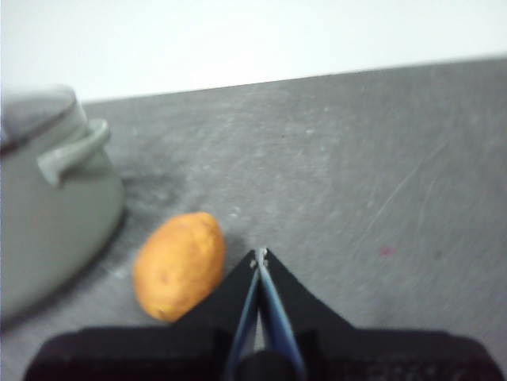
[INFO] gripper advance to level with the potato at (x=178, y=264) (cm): 10.4
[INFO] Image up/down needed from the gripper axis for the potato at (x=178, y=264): down
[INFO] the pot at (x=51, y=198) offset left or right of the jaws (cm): 16.8 left
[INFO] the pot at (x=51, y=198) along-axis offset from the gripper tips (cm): 15.3
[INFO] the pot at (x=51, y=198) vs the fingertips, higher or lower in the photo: higher
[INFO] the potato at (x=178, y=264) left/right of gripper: left
